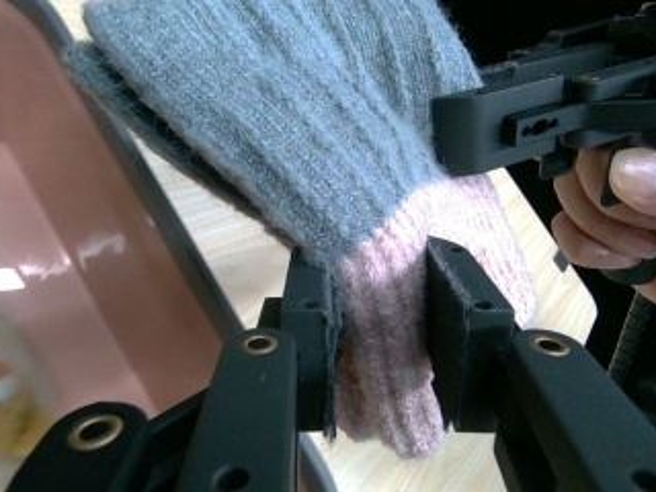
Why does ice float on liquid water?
Ice floats because it is less dense than liquid water.
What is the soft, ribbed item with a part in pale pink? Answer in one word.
Sock
Work out how far the pink tray seen at x=27, y=226 is from the spot at pixel x=390, y=251.
Measured in 3D, the distance from the pink tray seen at x=27, y=226 to the spot at pixel x=390, y=251 is 20.1 cm.
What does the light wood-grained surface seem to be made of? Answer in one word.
Wood
Is the spot at pixel x=58, y=99 more distant from the camera than 40 cm? Yes or no?
No.
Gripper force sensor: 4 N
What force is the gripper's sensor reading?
4 N
Compare the depth of the spot at pixel x=191, y=189 and the pink tray seen at x=27, y=226. Which is farther?
Of the spot at pixel x=191, y=189 and the pink tray seen at x=27, y=226, the more distant from the viewpoint is the spot at pixel x=191, y=189.
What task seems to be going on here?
Two grippers are being used to handle a piece of clothing, perhaps to fold it or put it away.
